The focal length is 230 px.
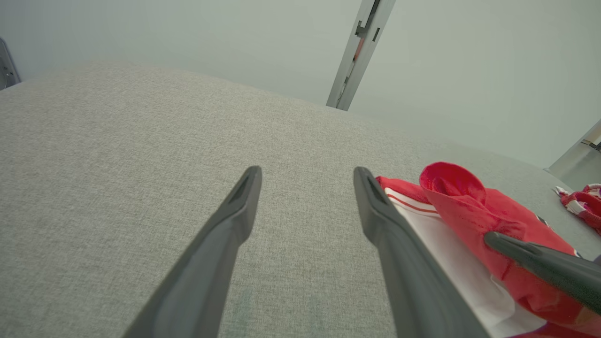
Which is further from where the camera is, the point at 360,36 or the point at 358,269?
the point at 360,36

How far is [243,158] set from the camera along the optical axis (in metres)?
0.25

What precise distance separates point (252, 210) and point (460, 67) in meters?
0.83

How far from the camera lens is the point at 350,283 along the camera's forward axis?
17.7 cm

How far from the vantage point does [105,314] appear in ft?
0.42

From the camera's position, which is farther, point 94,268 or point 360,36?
point 360,36

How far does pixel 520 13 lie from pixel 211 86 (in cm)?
82.5

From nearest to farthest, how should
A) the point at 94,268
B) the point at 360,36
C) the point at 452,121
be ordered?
the point at 94,268
the point at 360,36
the point at 452,121

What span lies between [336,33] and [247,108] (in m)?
0.42

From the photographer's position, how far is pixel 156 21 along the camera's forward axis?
0.57m

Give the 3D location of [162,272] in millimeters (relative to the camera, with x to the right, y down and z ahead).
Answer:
(-95, 76, 151)

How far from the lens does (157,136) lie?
240 millimetres

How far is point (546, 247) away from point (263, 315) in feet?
0.65

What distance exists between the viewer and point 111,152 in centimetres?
21.0

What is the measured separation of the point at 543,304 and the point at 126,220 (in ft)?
0.98

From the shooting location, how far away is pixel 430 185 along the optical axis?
0.20 meters

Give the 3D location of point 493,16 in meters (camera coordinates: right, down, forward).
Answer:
(0.520, -0.393, 0.591)

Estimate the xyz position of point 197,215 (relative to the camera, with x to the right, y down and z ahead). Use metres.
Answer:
(-0.085, 0.044, 0.185)

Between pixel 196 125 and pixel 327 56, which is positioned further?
pixel 327 56

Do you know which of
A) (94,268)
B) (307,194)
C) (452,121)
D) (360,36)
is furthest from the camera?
(452,121)

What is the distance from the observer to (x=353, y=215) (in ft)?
0.75

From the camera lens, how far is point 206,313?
0.188 feet

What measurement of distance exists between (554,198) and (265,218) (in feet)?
1.73
